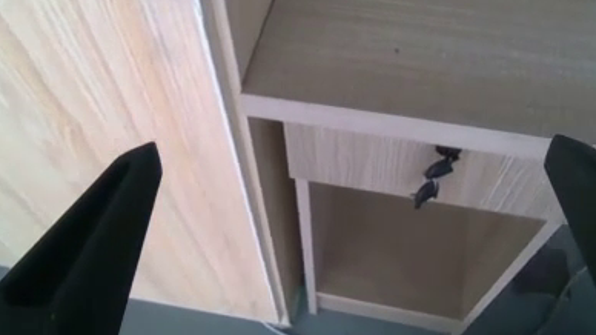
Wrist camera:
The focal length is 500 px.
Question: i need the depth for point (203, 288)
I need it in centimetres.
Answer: 81.7 cm from the camera.

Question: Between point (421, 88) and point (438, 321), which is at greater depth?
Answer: Point (438, 321) is farther.

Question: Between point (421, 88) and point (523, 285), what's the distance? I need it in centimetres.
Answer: About 78.2 cm.

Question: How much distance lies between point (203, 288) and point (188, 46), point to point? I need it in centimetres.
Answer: Just about 54.9 cm.

